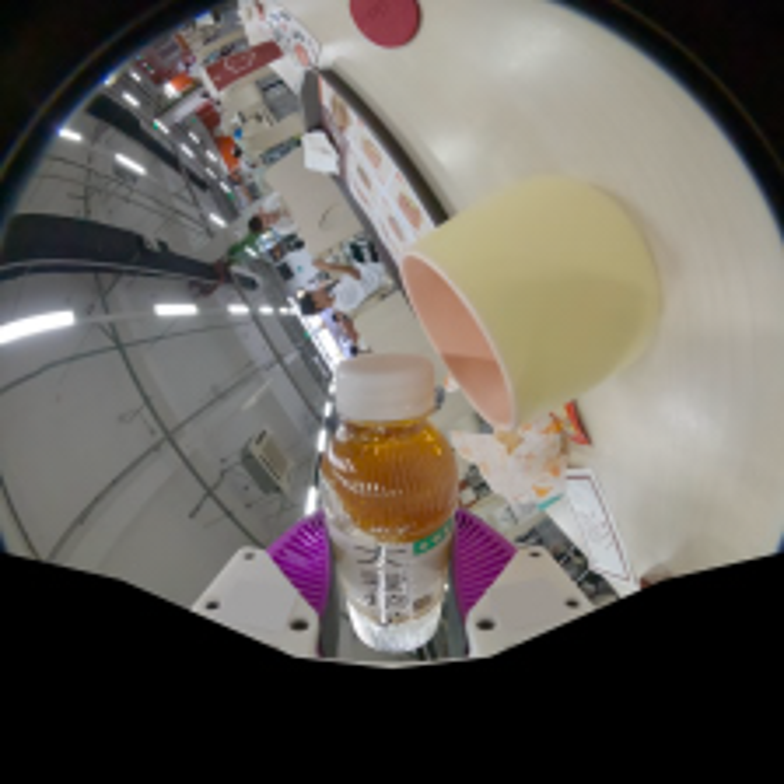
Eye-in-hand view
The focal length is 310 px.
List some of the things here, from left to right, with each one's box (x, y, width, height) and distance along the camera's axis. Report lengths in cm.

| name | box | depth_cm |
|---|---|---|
| black framed menu board | [301, 70, 147, 196] | 29.5 |
| yellow cup | [402, 178, 260, 252] | 7.8 |
| orange and white wrapper | [452, 416, 115, 92] | 26.4 |

